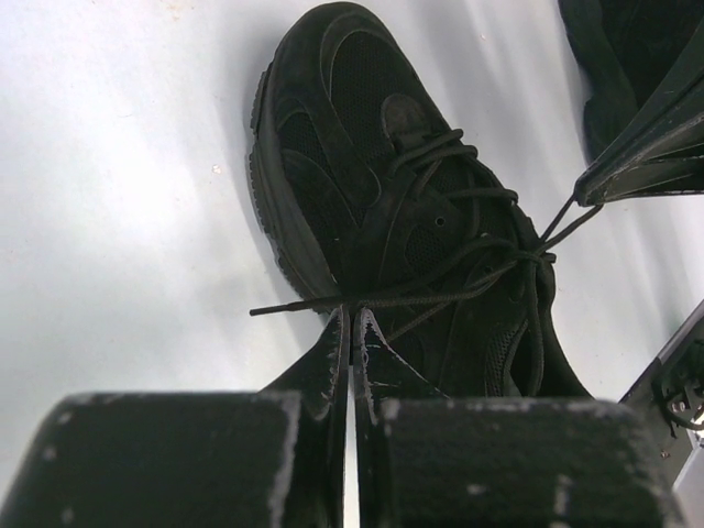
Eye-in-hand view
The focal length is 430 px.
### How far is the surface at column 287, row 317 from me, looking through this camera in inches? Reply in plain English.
The camera's distance to the surface at column 287, row 317 comes out to 9.4 inches.

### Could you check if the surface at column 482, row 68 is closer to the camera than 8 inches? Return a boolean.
false

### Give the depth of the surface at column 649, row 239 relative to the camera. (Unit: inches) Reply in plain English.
The depth of the surface at column 649, row 239 is 19.2 inches.

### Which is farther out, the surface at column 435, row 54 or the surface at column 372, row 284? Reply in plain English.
In terms of distance to the camera, between the surface at column 435, row 54 and the surface at column 372, row 284 the larger belongs to the surface at column 435, row 54.

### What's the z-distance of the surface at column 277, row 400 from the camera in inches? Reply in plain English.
In this image, the depth of the surface at column 277, row 400 is roughly 1.4 inches.

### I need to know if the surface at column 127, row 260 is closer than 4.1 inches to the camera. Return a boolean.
false

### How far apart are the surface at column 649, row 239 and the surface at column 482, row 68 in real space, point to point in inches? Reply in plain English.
Going straight from the surface at column 649, row 239 to the surface at column 482, row 68 covers 11.7 inches.

